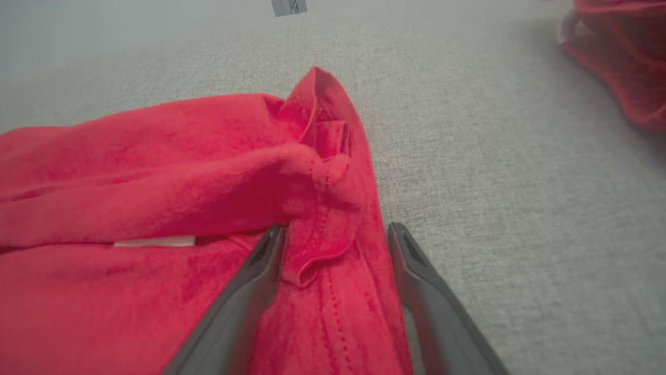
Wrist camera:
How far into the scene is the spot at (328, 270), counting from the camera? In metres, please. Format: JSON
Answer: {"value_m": 0.088}
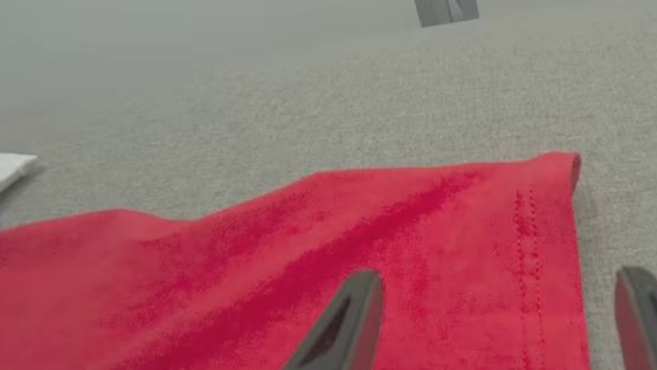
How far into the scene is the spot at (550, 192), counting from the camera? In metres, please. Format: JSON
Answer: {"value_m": 0.166}
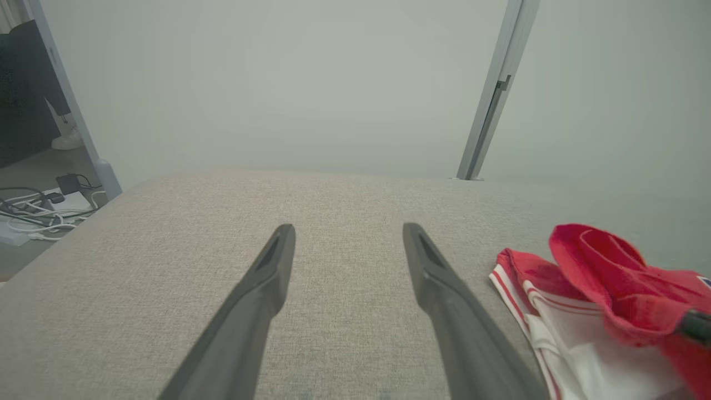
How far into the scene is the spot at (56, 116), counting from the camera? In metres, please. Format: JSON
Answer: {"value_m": 1.256}
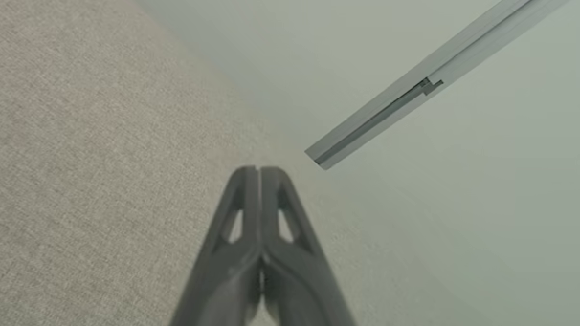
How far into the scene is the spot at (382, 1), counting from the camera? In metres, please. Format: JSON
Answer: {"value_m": 0.718}
